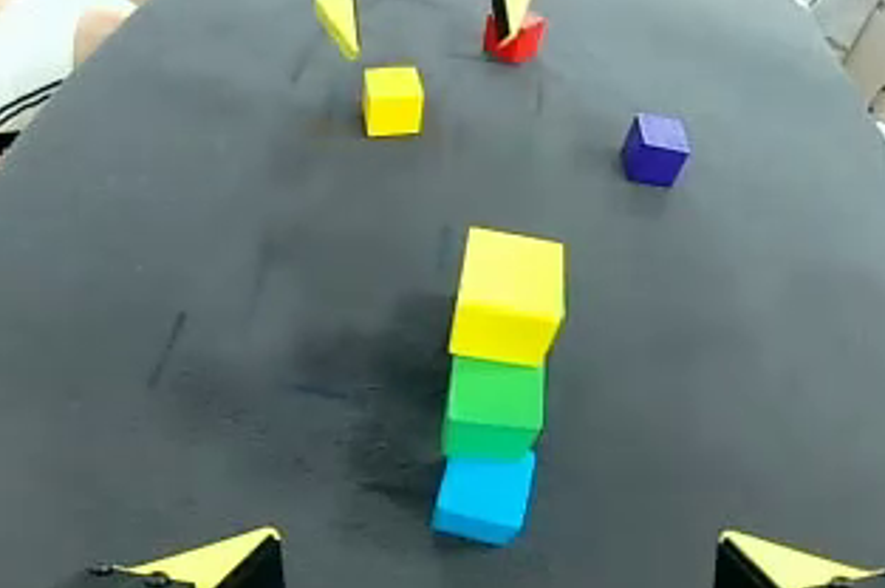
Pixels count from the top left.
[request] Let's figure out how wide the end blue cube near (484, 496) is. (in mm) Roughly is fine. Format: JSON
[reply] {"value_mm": 30}
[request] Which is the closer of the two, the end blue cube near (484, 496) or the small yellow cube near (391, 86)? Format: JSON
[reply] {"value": "end blue cube"}
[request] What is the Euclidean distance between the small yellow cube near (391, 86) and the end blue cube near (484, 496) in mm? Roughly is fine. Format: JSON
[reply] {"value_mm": 232}
